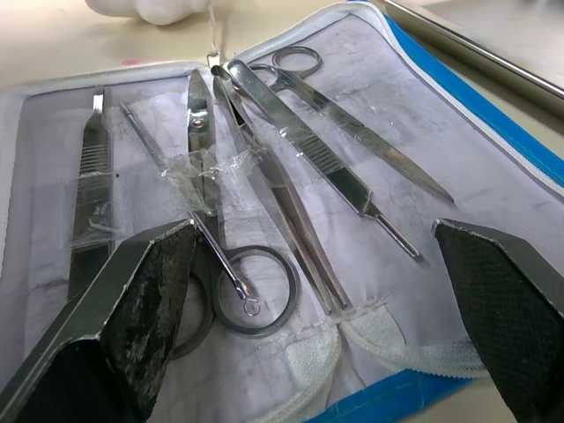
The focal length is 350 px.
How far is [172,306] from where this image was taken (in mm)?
84

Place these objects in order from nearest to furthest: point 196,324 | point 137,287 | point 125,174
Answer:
1. point 137,287
2. point 196,324
3. point 125,174

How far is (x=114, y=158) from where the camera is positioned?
0.411 feet

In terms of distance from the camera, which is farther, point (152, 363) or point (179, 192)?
point (179, 192)

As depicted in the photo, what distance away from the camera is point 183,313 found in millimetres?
91

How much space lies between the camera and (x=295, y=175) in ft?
0.387

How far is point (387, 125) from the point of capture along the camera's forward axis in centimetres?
13.3

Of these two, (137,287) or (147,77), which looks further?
(147,77)

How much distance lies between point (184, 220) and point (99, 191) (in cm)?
3.7

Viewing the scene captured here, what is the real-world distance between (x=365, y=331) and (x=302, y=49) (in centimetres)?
13.6

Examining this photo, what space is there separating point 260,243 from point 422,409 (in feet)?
0.192

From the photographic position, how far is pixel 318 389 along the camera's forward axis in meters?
0.079

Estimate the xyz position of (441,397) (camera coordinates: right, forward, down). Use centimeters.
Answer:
(3.7, 7.8, 4.3)

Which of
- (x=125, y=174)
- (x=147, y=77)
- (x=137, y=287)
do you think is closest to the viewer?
(x=137, y=287)

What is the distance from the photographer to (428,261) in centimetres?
9.8

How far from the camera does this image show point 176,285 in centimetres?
8.7

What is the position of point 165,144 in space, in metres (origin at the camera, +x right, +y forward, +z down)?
(-0.043, 0.130, -0.024)

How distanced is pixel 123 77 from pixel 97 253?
0.311 ft

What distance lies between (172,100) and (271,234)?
82 mm

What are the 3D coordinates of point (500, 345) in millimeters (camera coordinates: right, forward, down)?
(45, 70, 28)

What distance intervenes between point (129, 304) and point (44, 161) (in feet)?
0.299

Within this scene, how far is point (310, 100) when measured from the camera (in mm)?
145

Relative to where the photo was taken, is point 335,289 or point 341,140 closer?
point 335,289
